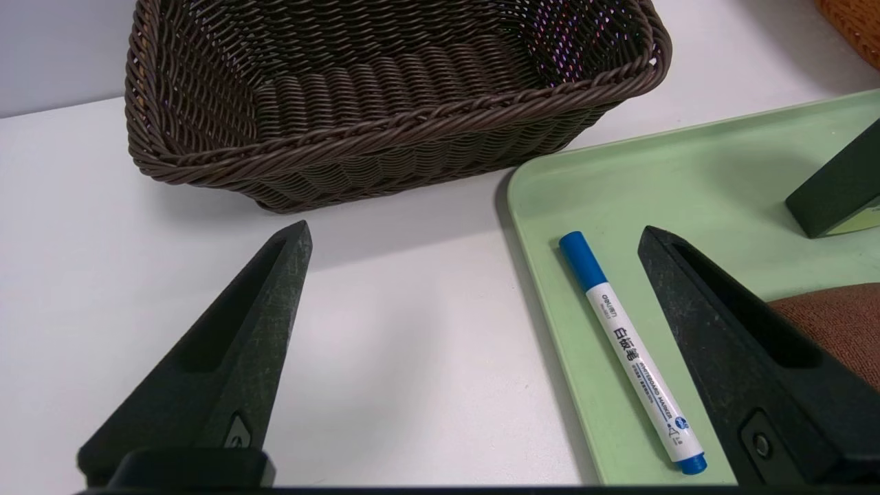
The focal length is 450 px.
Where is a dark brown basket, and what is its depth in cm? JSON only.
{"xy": [310, 104], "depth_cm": 35.2}
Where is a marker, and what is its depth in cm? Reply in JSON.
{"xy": [652, 390], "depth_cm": 23.5}
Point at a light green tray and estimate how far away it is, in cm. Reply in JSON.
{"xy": [698, 181], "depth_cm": 31.4}
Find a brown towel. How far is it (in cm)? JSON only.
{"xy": [835, 313], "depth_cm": 21.8}
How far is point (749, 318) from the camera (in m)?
0.087
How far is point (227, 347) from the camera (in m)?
0.078
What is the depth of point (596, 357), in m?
0.259
